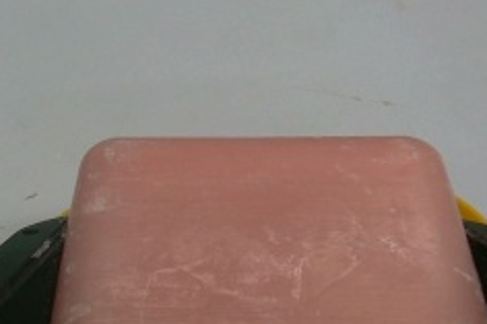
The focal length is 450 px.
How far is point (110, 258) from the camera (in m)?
0.078
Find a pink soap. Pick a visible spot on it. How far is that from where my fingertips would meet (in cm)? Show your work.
Where the fingertips would meet: pixel (252, 246), depth ≈ 11.4 cm
Pink soap: pixel (271, 283), depth ≈ 7.5 cm
Forward = object depth − fingertip depth = 7.5 − 11.4 = -3.9 cm
Right of the fingertips ≈ 0.0 cm
Down from the fingertips ≈ 0.4 cm
Straight-line distance = √(forward² + right² + down²) = √((-3.9)² + 0.0² + 0.4²) = 3.9 cm
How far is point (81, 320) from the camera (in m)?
0.073
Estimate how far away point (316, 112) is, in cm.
20.0
